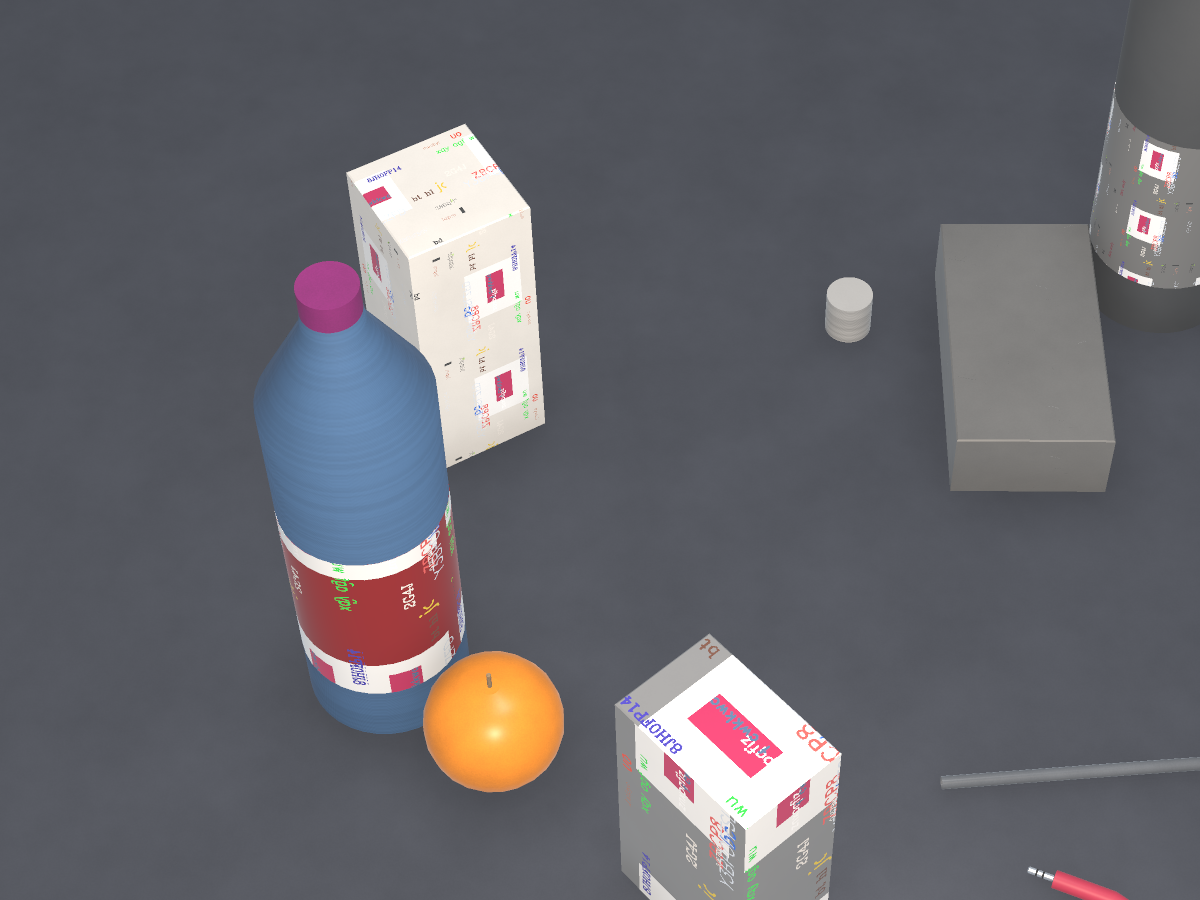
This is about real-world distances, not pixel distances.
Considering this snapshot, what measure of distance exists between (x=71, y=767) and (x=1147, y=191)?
26.78 inches

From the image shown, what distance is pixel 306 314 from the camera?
1.141 metres

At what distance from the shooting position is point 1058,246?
150.4cm

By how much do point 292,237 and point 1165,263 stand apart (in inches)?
21.17

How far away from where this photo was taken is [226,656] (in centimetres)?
139.4

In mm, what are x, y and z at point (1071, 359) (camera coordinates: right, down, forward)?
(271, -52, 1449)

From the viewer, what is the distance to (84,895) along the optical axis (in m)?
1.303

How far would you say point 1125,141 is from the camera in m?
1.428

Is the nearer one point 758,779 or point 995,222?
point 758,779

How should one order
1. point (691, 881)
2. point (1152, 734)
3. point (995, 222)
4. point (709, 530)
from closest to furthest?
point (691, 881), point (1152, 734), point (709, 530), point (995, 222)

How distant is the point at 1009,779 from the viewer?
1.325m

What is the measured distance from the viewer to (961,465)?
4.698 feet

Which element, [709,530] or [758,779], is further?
[709,530]

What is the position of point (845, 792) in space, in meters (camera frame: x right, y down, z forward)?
(0.129, 0.181, 1.329)

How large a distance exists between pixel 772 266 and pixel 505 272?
0.813 ft

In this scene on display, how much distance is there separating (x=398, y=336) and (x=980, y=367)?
402 millimetres

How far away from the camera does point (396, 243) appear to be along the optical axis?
4.377ft
